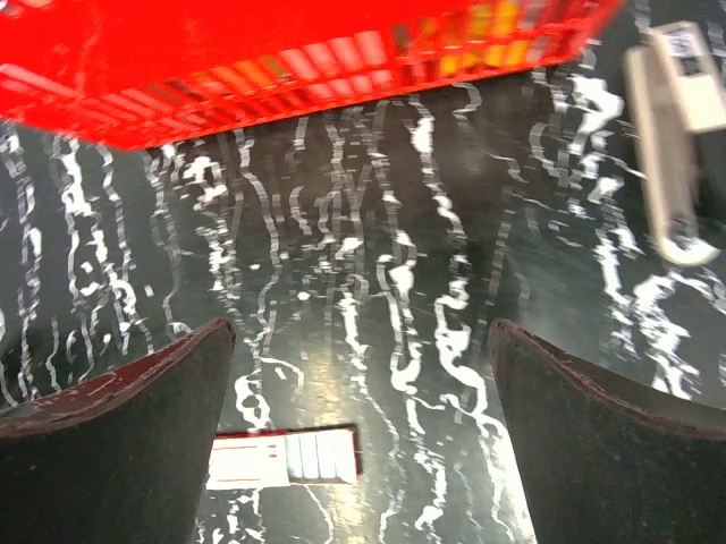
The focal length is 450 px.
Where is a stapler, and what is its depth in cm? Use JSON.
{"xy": [676, 108], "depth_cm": 26.6}
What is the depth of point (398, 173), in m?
0.344
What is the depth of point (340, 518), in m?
0.340
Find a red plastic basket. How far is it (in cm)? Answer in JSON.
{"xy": [132, 74], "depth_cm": 25.5}
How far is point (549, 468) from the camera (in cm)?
10.2
